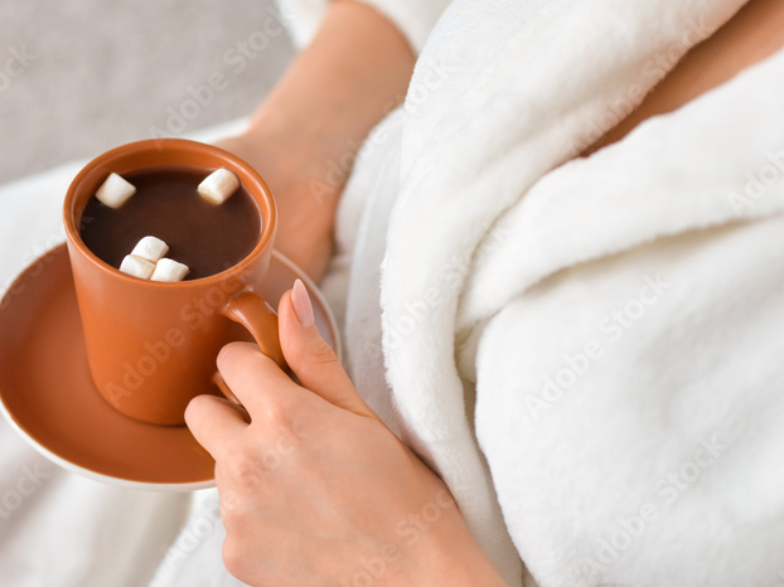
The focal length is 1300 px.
### Does the brown ceramic mug fit in 190 mm of space side to side?
yep

### Need the brown ceramic mug's length.
110 mm

### In the actual world, the brown saucer at (69, 393) is how far from the brown ceramic mug at (167, 315)?
91 mm

